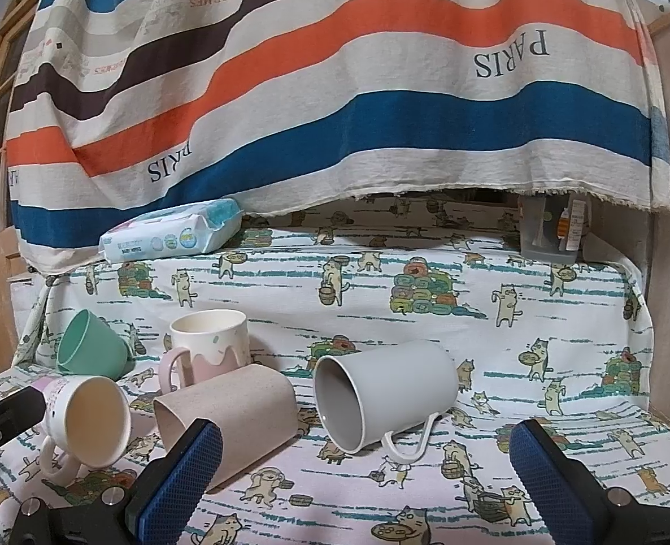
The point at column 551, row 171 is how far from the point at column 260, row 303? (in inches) 13.6 inches
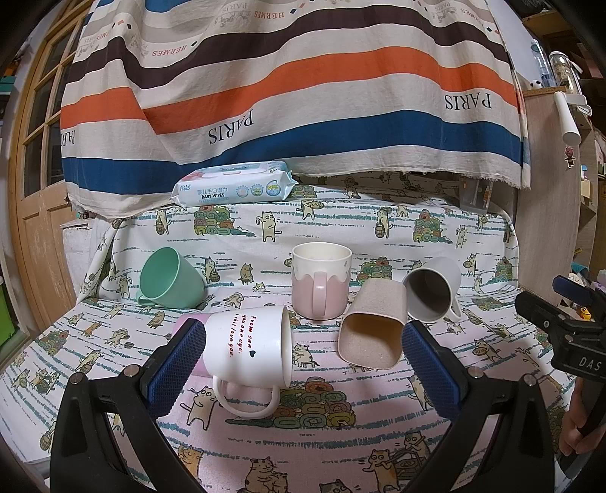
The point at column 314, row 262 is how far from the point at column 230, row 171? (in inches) 8.8 inches
